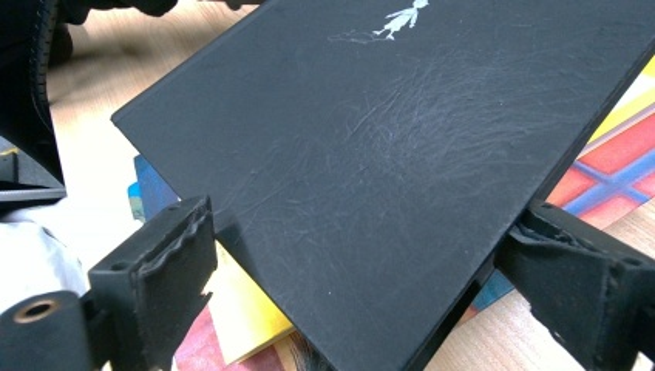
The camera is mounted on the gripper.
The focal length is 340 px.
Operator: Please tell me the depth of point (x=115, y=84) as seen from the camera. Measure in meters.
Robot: 0.321
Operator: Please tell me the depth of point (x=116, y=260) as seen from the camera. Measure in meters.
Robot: 0.061
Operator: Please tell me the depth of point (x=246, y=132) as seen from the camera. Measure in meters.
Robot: 0.111
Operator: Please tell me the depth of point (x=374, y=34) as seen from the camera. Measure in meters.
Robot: 0.126
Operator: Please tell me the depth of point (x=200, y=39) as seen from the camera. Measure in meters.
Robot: 0.336
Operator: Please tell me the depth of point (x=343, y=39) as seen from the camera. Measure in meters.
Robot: 0.129
